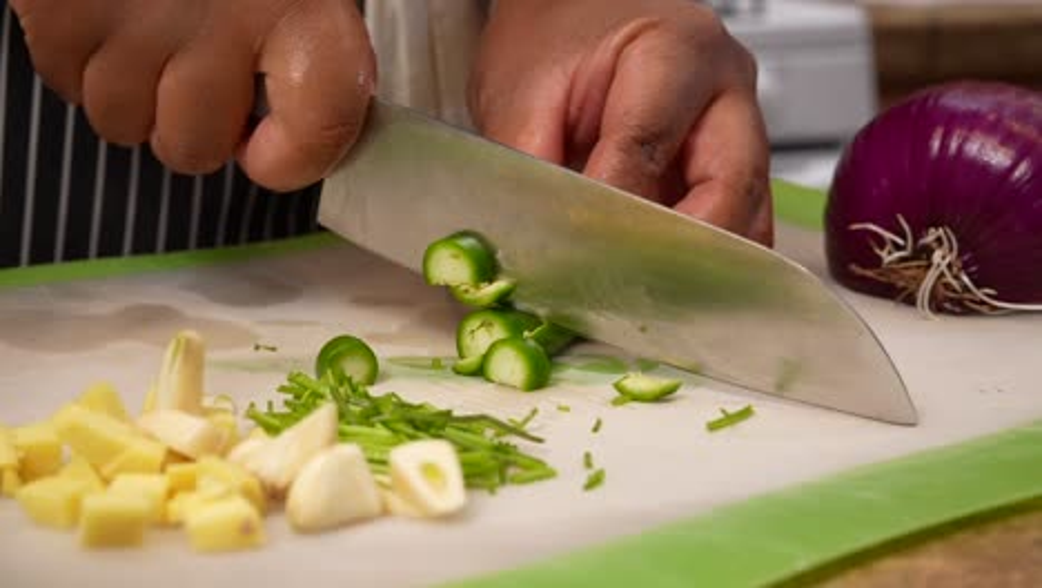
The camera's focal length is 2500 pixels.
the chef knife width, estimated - 4.4 centimeters.
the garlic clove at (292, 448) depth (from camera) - 64.6 centimeters.
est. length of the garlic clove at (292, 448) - 2.6 centimeters.
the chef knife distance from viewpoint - 76.1 centimeters.
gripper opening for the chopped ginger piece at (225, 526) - 1.3 centimeters.
